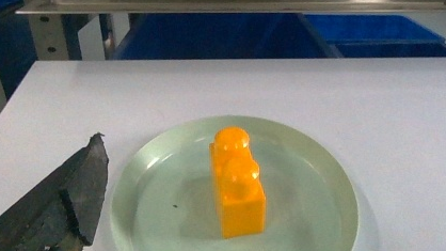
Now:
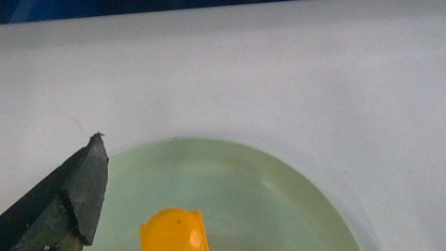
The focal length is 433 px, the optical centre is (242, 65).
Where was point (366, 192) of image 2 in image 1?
[357, 161]
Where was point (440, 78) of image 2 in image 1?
[414, 105]
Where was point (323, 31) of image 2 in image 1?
[332, 74]
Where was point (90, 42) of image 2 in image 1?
[168, 70]
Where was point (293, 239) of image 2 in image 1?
[306, 176]
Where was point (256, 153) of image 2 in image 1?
[283, 128]
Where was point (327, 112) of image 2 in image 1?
[332, 118]
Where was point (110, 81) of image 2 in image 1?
[183, 92]
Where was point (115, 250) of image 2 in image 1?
[189, 173]
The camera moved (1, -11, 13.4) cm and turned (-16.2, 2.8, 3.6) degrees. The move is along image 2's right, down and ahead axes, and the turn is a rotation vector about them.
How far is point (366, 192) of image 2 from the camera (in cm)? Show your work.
Match in image 1: (357, 161)
Lens distortion: small
Corrected for the turn = (357, 161) rotated by (16.2, -2.8, -3.6) degrees = (334, 30)
Shift in y = 30 - 192 = -162 px
Pixels from centre = 30 - 65 = -35 px
Depth = (focal length × move down - pixels from centre × move ahead) / shift = (433 × (-11) - (-35) × 13.4) / (-162) = (-4763 - (-469)) / (-162) = -4294 / (-162) = 26.5 cm
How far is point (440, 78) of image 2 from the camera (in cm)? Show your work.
Match in image 1: (414, 105)
Lens distortion: small
Corrected for the turn = (414, 105) rotated by (16.2, -2.8, -3.6) degrees = (391, -28)
Shift in y = -28 - 78 = -106 px
Pixels from centre = -28 - 65 = -93 px
Depth = (focal length × move down - pixels from centre × move ahead) / shift = (433 × (-11) - (-93) × 13.4) / (-106) = (-4763 - (-1246.2)) / (-106) = -3516.8 / (-106) = 33.2 cm
